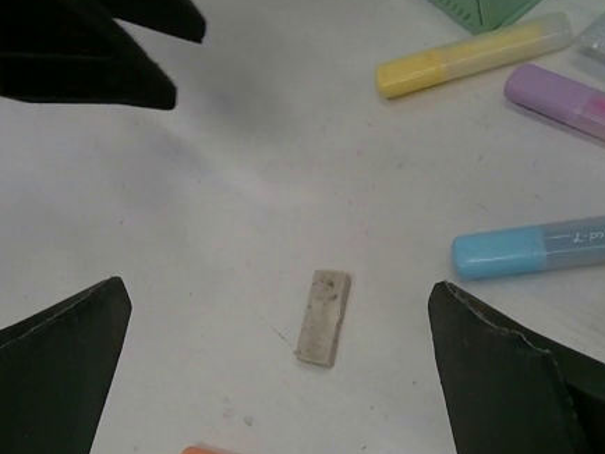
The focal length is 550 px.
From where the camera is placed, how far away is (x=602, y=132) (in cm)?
29.0

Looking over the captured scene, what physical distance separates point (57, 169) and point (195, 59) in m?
0.156

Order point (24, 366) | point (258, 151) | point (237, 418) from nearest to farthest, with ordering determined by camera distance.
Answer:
1. point (24, 366)
2. point (237, 418)
3. point (258, 151)

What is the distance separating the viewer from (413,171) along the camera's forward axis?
0.337 metres

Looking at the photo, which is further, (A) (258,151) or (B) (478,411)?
(A) (258,151)

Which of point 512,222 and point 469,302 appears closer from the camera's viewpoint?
point 469,302

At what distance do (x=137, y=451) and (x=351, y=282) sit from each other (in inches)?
6.82

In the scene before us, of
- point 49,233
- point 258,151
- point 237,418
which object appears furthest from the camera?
point 49,233

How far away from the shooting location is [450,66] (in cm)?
33.8

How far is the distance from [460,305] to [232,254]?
0.844ft

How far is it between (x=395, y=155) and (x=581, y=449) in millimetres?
287

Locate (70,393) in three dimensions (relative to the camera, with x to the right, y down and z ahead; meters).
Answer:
(-0.048, 0.035, 0.113)

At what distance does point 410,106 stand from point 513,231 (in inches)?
4.57

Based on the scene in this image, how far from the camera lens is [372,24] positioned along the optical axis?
0.396 metres

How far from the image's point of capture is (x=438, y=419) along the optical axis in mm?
278

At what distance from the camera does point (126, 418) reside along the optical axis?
35.3 centimetres

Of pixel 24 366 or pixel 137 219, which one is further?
pixel 137 219

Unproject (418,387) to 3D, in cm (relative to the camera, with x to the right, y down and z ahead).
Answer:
(6.2, 8.5, 28.8)

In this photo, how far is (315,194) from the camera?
14.18 inches

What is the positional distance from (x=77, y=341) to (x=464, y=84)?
0.298 m

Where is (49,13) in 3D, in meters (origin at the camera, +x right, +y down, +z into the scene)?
(-0.109, -0.092, 0.234)

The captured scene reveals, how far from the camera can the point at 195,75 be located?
452mm

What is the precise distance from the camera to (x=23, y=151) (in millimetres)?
511
